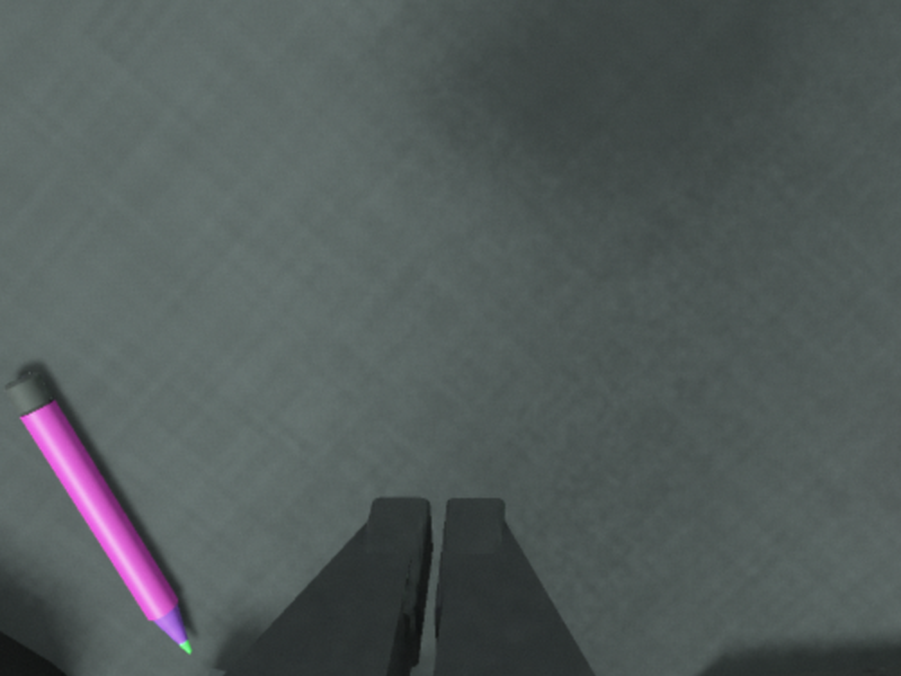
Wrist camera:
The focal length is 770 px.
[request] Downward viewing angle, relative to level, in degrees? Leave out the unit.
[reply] 72
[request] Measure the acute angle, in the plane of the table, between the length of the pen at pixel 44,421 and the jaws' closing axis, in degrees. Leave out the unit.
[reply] 67
